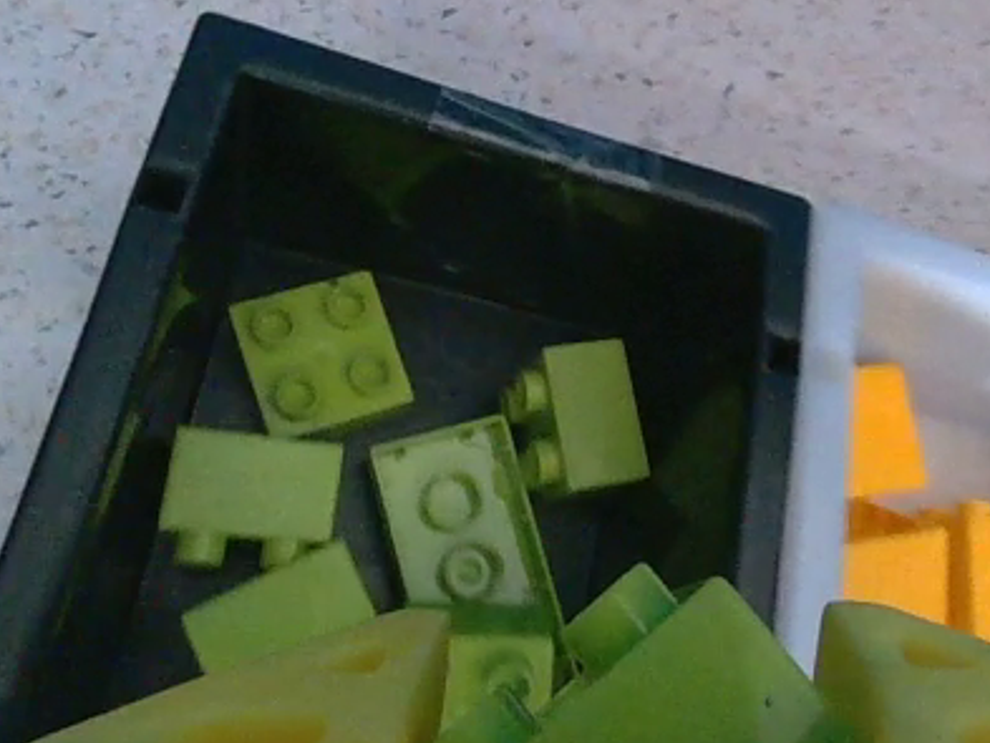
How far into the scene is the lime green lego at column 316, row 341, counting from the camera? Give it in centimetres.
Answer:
21.3 centimetres.
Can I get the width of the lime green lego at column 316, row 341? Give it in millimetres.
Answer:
31 millimetres.
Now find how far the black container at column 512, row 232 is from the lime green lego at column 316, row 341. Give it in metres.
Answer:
0.049 metres.
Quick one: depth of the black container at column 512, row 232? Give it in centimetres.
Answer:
21.0 centimetres.
